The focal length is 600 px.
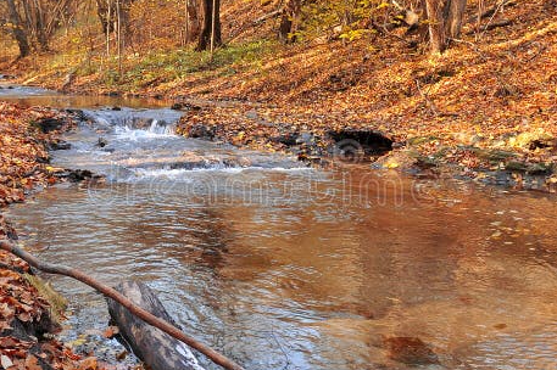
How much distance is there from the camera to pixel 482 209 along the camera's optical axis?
32.6 feet

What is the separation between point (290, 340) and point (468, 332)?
1.62 m

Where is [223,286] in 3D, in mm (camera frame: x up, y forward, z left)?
(-1088, 6500, 588)

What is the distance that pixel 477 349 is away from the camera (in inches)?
204

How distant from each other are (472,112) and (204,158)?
23.1 feet

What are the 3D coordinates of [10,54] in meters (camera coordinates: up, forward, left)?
(8.28, 37.82, 16.93)

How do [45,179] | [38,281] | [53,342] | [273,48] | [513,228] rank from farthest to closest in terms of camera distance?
[273,48] > [45,179] > [513,228] > [38,281] > [53,342]

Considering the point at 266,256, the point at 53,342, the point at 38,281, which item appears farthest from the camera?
the point at 266,256

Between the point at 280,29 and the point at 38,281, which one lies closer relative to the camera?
the point at 38,281

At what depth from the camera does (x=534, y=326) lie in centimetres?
564

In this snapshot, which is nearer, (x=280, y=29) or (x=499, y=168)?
(x=499, y=168)

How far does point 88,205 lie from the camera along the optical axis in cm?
961

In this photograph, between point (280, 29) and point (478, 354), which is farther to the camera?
point (280, 29)

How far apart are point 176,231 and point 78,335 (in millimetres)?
3421

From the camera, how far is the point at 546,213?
9.73 metres

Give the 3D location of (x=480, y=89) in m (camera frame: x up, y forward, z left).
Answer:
(2.61, 16.46, -5.50)

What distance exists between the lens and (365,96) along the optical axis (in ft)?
61.7

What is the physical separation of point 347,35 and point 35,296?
50.0 feet

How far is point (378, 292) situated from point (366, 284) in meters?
0.27

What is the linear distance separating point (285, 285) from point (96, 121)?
12.5 meters

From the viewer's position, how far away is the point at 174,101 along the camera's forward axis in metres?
21.7

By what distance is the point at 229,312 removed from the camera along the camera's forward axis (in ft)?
19.2

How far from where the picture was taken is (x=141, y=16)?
114ft
